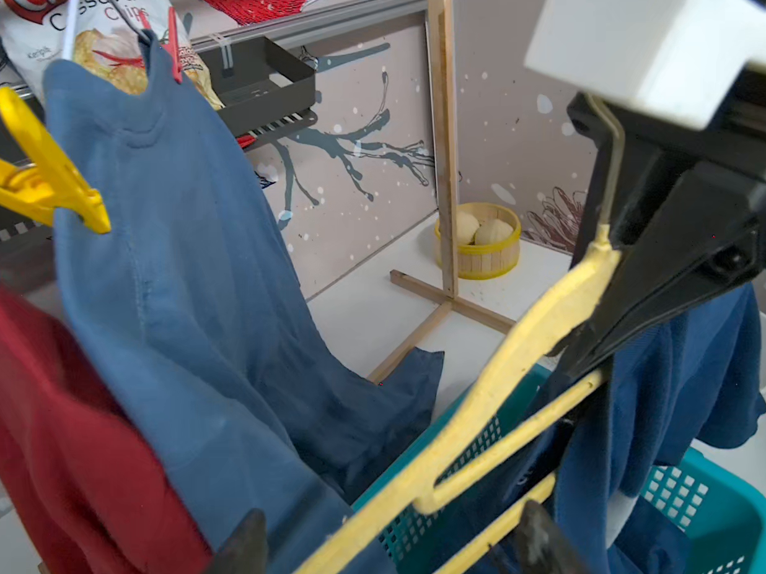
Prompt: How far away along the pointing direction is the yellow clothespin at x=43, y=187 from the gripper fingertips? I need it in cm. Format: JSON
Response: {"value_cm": 6.5}

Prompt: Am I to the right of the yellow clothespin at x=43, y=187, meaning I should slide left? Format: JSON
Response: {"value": true}

